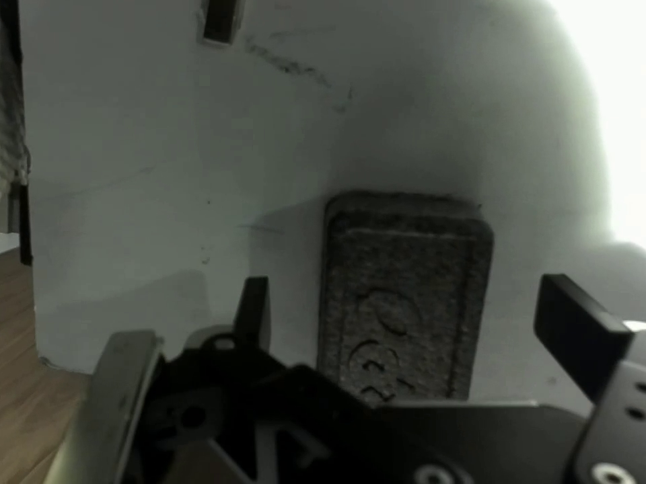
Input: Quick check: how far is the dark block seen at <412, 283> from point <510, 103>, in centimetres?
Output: ~6.7 cm
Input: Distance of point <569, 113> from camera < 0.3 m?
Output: yes
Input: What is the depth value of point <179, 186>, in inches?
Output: 7.0 in.
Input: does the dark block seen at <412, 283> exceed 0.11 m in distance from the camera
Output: yes
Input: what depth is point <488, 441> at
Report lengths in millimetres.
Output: Looks like 87 mm.
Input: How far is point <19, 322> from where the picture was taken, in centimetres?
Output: Maybe 77.0 cm.
